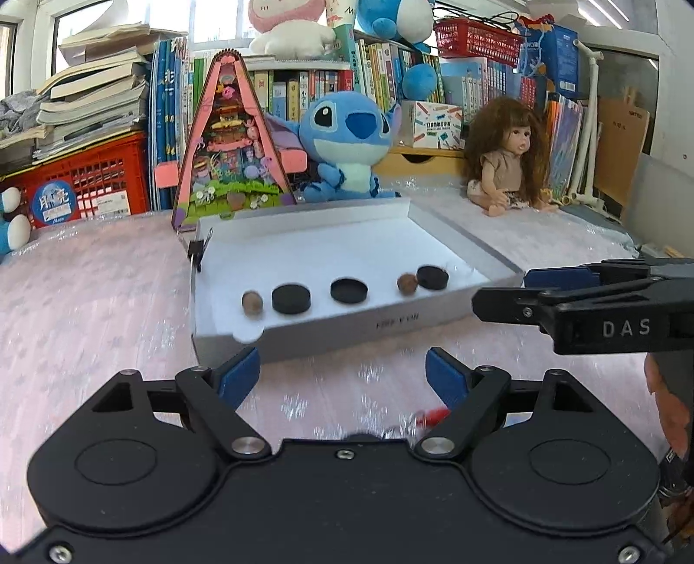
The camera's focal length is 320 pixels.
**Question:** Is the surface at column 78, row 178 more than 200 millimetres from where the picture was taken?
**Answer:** yes

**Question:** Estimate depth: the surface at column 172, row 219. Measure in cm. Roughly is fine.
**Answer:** 40 centimetres

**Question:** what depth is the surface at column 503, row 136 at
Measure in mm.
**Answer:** 524 millimetres

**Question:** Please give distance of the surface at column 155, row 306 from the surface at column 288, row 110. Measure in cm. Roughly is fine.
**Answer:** 43 centimetres

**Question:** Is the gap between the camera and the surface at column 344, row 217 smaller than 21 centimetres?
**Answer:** no

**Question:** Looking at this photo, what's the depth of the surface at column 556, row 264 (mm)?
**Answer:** 387 millimetres

